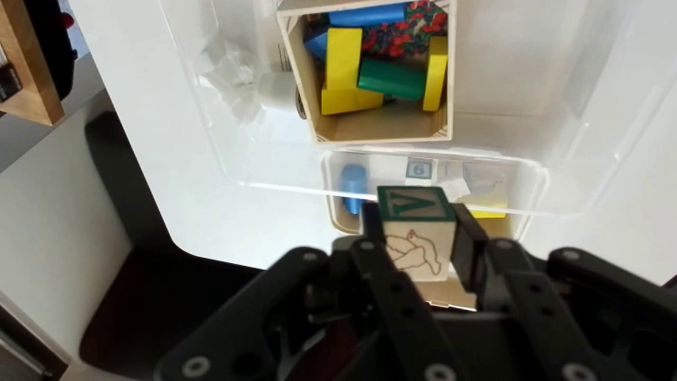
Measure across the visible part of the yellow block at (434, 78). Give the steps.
Actual size: about 6.5 cm
Edge pixels: (431, 110), (440, 36)
Size in the image = sqrt((440 - 431)^2 + (110 - 36)^2) = 75 px
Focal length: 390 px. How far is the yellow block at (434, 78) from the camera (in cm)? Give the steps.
Depth = focal length * actual size / size in the image = 390 * 6.5 / 75 = 33.8 cm
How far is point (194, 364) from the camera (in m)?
0.080
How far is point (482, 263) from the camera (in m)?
0.129
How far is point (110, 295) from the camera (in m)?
1.183
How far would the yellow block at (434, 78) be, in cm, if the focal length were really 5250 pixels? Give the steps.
Depth = focal length * actual size / size in the image = 5250 * 6.5 / 75 = 455.0 cm
